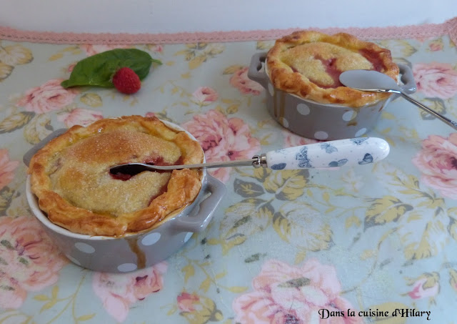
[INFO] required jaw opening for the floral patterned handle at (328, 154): 0.015 m.
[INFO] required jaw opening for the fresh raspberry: 0.020 m.
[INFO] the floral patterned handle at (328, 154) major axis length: 0.074 m.
